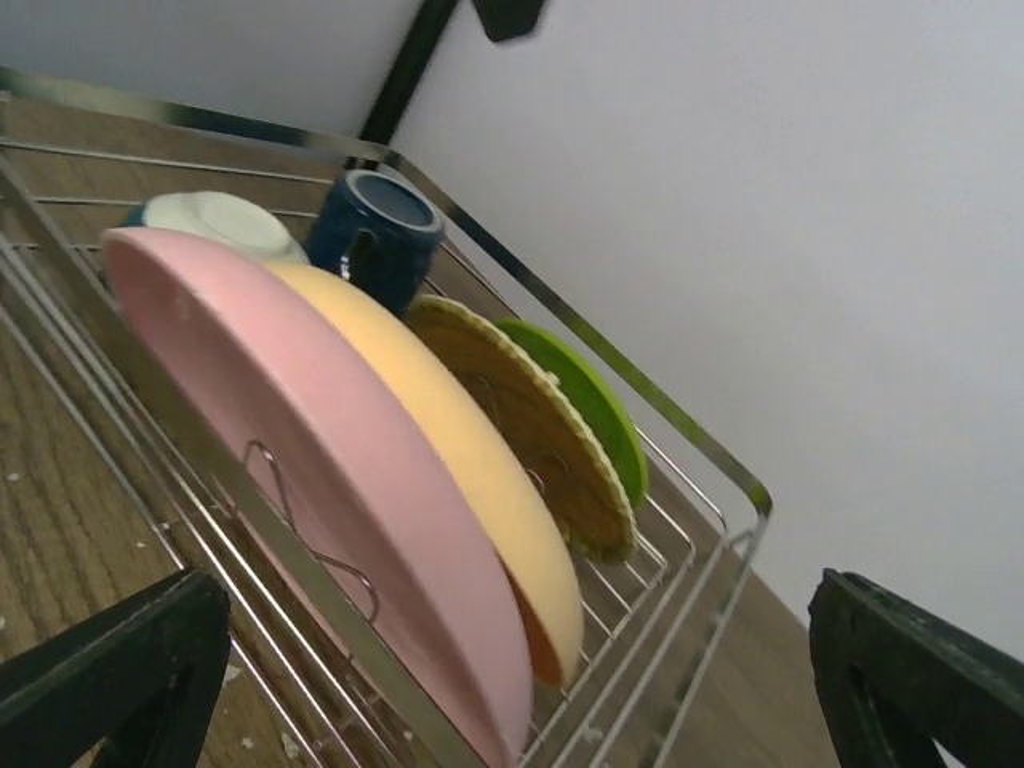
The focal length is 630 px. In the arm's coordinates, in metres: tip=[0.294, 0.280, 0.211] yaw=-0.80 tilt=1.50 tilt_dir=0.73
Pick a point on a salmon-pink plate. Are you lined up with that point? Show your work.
Salmon-pink plate: at (253, 356)
Where the gripper would land if it went straight down: below the image
Gap right in the image ≈ -0.057 m
Gap up in the image ≈ 0.047 m
Image right, in the arm's axes = (cos(yaw), sin(yaw)) = (cos(-0.80), sin(-0.80)) = (0.697, -0.717)
Image up, in the arm's axes = (-sin(yaw), cos(yaw)) = (0.717, 0.697)
Move = gap right × image right + gap up × image up = -0.057 × (0.697, -0.717) + 0.047 × (0.717, 0.697) = (-0.006, 0.074) m
Goal = tip + move = (0.294, 0.280) + (-0.006, 0.074) = (0.288, 0.354) m
Distance to move = √((-0.006)² + 0.074²) = 0.074 m
Lined up (within 0.02 m)? 0.074 ≥ 0.02, so no
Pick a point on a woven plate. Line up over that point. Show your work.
Woven plate: at (535, 416)
Where the gripper would land if it went straight down: below the image
Gap right in the image ≈ 0.047 m
Gap up in the image ≈ 0.173 m
Image right, in the arm's axes = (cos(yaw), sin(yaw)) = (cos(-0.80), sin(-0.80)) = (0.697, -0.717)
Image up, in the arm's axes = (-sin(yaw), cos(yaw)) = (0.717, 0.697)
Move = gap right × image right + gap up × image up = 0.047 × (0.697, -0.717) + 0.173 × (0.717, 0.697) = (0.157, 0.087) m
Goal = tip + move = (0.294, 0.280) + (0.157, 0.087) = (0.451, 0.367) m
Distance to move = √(0.157² + 0.087²) = 0.179 m
Lined up before the move (within 0.02 m)? 0.179 ≥ 0.02, so no
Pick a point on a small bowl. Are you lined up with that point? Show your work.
Small bowl: at (218, 216)
Where the gripper would land if it went straight down: below the image
Gap right in the image ≈ -0.133 m
Gap up in the image ≈ 0.270 m
Image right, in the arm's axes = (cos(yaw), sin(yaw)) = (cos(-0.80), sin(-0.80)) = (0.697, -0.717)
Image up, in the arm's axes = (-sin(yaw), cos(yaw)) = (0.717, 0.697)
Move = gap right × image right + gap up × image up = -0.133 × (0.697, -0.717) + 0.270 × (0.717, 0.697) = (0.101, 0.284) m
Goal = tip + move = (0.294, 0.280) + (0.101, 0.284) = (0.395, 0.564) m
Distance to move = √(0.101² + 0.284²) = 0.301 m
Lined up (within 0.02 m)? 0.301 ≥ 0.02, so no
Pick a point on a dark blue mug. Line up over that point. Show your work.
Dark blue mug: at (375, 236)
Where the gripper would land if it went straight down: below the image
Gap right in the image ≈ -0.058 m
Gap up in the image ≈ 0.327 m
Image right, in the arm's axes = (cos(yaw), sin(yaw)) = (cos(-0.80), sin(-0.80)) = (0.697, -0.717)
Image up, in the arm's axes = (-sin(yaw), cos(yaw)) = (0.717, 0.697)
Move = gap right × image right + gap up × image up = -0.058 × (0.697, -0.717) + 0.327 × (0.717, 0.697) = (0.194, 0.270) m
Goal = tip + move = (0.294, 0.280) + (0.194, 0.270) = (0.488, 0.550) m
Distance to move = √(0.194² + 0.270²) = 0.332 m
Lined up before the move (within 0.02 m)? 0.332 ≥ 0.02, so no
